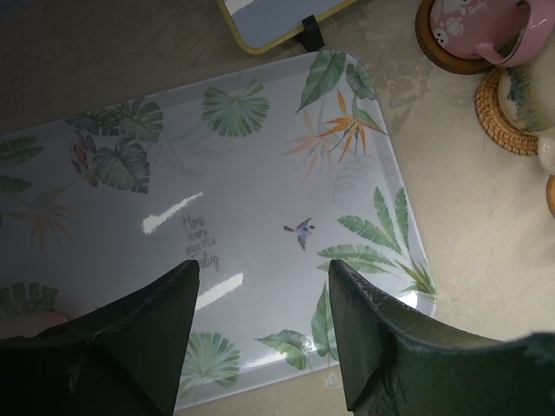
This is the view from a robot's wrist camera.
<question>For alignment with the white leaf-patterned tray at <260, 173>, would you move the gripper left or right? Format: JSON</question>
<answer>{"estimate": "left"}</answer>
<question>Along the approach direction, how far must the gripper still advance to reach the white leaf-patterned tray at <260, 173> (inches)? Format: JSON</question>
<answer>{"estimate_in": 7.2}</answer>
